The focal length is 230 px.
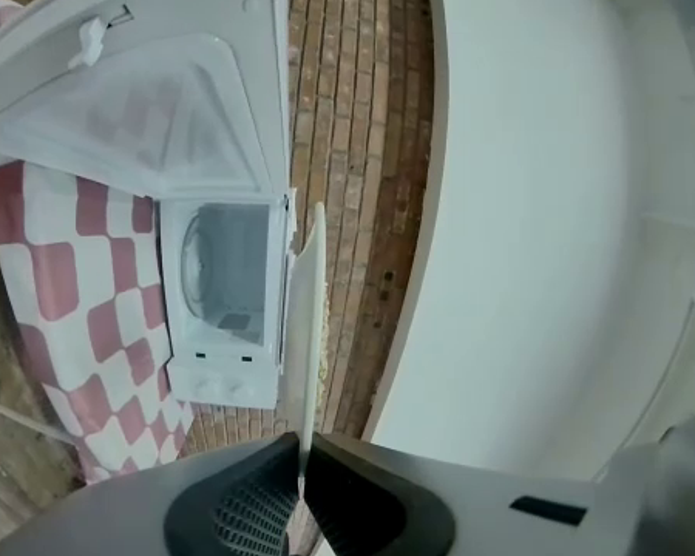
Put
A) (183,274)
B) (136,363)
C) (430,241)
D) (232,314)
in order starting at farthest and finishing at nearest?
1. (430,241)
2. (232,314)
3. (183,274)
4. (136,363)

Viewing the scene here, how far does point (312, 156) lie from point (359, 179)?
0.167 meters

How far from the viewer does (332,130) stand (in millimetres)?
728

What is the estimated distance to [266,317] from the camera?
16.83 inches

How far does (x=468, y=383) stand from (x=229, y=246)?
41.21 inches

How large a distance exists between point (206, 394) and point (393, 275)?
712 millimetres

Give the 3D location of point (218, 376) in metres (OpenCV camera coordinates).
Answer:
(-0.260, 0.198, 0.399)

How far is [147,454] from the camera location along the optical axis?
0.882 feet

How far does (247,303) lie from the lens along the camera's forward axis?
655 millimetres

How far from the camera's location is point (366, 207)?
80.2cm

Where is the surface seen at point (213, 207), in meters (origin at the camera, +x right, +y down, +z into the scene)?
(-0.338, -0.196, 0.544)

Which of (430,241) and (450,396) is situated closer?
(430,241)

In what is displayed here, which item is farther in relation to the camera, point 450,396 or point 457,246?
point 450,396

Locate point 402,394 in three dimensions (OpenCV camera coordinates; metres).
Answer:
(0.226, 0.442, 0.840)

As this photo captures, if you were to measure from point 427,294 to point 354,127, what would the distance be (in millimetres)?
592

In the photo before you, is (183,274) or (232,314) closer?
(183,274)

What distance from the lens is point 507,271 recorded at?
2.663 feet

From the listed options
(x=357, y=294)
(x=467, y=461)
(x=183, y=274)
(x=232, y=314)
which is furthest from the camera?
(x=467, y=461)

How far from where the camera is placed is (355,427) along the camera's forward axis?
3.307 ft

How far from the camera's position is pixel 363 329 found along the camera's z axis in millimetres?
895

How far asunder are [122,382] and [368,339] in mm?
803

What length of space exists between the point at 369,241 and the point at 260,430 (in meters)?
0.976

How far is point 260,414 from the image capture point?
34.89 inches
